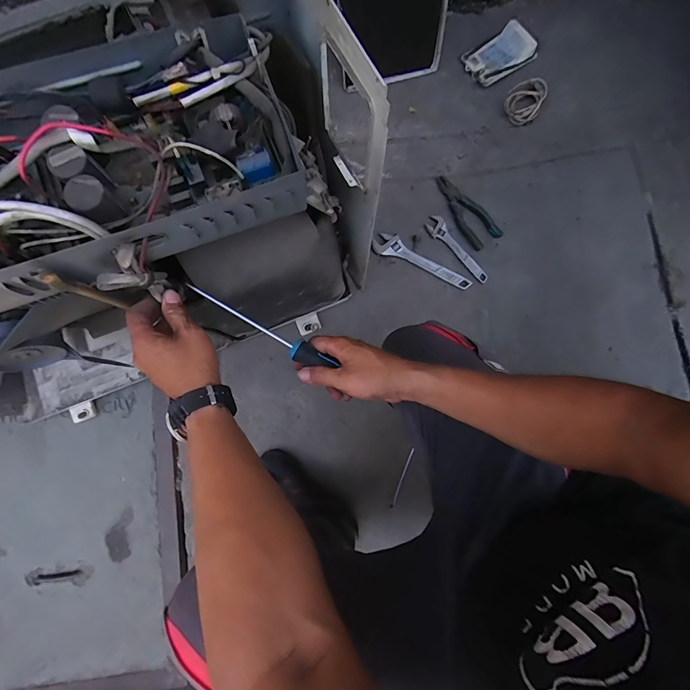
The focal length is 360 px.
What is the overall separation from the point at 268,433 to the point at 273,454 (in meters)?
0.049

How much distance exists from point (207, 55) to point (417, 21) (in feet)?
2.428

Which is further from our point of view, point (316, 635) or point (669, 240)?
point (669, 240)

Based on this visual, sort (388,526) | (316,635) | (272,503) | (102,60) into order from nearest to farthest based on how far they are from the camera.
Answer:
(316,635), (272,503), (102,60), (388,526)

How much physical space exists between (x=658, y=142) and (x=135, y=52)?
100.9 cm

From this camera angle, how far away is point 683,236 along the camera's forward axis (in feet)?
2.472

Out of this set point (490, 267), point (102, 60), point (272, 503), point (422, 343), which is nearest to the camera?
point (272, 503)

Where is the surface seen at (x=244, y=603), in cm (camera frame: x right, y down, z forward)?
(-7.1, 18.4, 25.9)

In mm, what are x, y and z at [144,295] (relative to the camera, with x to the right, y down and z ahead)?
(-224, -55, 407)

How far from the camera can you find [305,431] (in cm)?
80.9

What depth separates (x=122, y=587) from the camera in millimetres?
788

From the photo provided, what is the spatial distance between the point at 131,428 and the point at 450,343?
0.723m

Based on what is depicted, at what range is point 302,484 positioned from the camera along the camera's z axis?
753mm

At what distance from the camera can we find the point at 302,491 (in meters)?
0.728

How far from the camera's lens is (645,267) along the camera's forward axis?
2.488 feet

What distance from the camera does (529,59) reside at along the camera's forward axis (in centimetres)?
88.3

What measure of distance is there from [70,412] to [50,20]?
0.735 m

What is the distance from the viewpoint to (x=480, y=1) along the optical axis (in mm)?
933

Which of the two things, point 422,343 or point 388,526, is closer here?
point 422,343

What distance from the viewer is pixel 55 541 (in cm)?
79.9

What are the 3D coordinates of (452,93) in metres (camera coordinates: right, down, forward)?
(0.274, -0.638, 0.926)

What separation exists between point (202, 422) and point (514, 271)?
0.746 m

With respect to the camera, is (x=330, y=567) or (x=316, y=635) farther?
(x=330, y=567)
